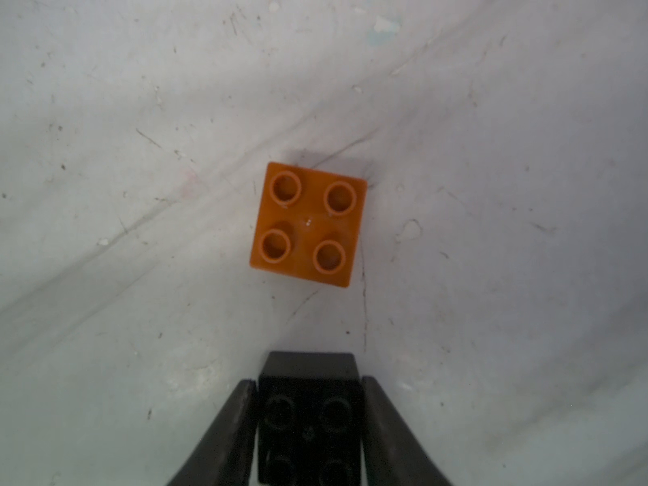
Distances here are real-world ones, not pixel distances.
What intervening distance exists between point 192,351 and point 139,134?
83mm

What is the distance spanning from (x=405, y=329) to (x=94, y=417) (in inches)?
4.96

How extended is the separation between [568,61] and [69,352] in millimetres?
216

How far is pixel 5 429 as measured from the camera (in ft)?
0.335

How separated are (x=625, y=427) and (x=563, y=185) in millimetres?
82

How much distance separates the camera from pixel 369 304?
0.341 feet

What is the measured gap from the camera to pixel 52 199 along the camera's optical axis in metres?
0.102

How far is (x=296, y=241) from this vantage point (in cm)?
8.3

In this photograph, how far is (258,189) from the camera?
0.103 meters

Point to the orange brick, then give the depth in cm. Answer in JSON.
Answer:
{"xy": [308, 224], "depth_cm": 8.3}

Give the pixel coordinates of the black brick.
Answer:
(308, 421)

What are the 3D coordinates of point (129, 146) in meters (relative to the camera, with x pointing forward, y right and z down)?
(0.103, -0.078, -0.036)

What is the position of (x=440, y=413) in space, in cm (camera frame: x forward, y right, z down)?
(10.4, 4.2, 5.8)

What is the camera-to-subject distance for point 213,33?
103 millimetres

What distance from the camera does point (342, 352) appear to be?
0.341 feet

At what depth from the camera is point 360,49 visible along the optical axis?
0.104m
